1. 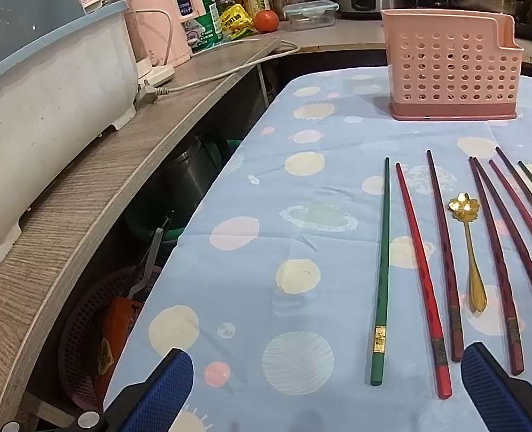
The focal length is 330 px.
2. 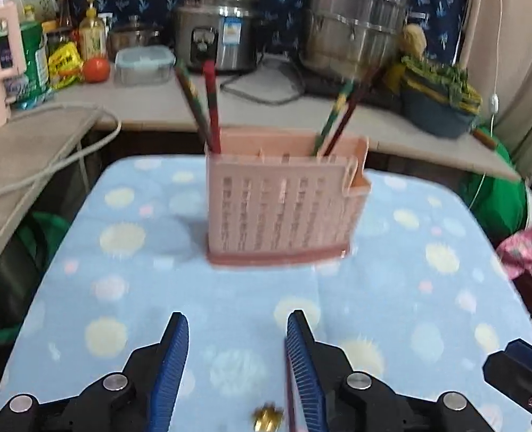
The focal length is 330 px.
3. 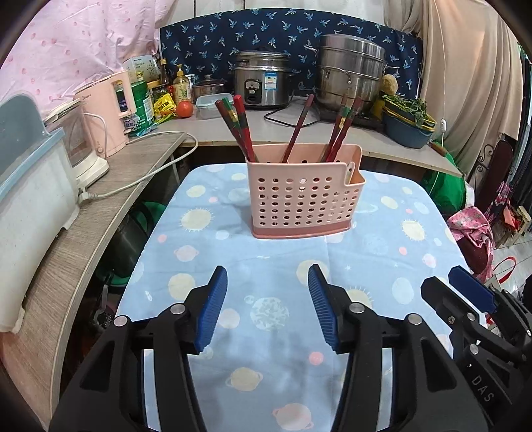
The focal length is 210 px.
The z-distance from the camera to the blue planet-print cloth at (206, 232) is 36.2 centimetres.
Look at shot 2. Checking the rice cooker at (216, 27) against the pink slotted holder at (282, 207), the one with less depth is the pink slotted holder.
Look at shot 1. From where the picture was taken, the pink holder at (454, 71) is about 33.1 centimetres away.
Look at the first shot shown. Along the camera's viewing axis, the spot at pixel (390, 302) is 21.1 centimetres out.
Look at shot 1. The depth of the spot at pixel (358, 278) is 23.4 centimetres.
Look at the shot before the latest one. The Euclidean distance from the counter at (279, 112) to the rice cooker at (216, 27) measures 30.3 centimetres.
